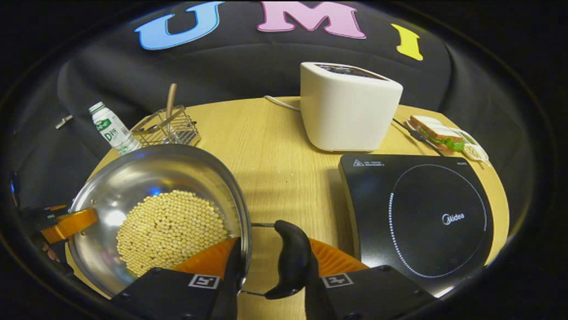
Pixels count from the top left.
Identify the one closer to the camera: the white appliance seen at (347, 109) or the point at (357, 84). point at (357, 84)
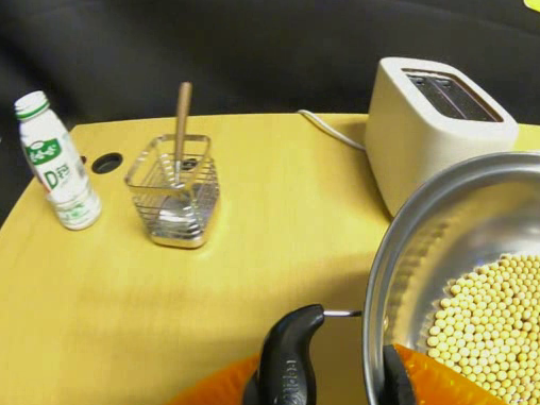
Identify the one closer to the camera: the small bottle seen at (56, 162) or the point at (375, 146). small bottle seen at (56, 162)
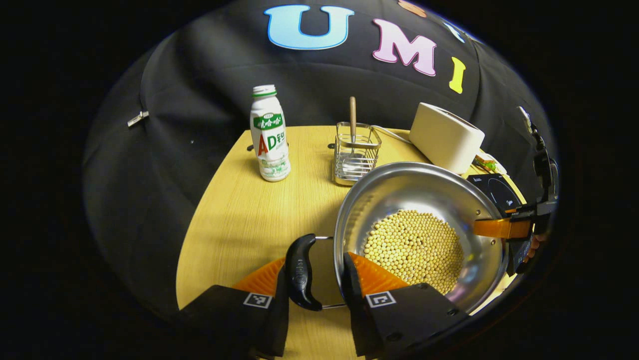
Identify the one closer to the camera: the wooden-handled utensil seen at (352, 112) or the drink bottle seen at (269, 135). drink bottle
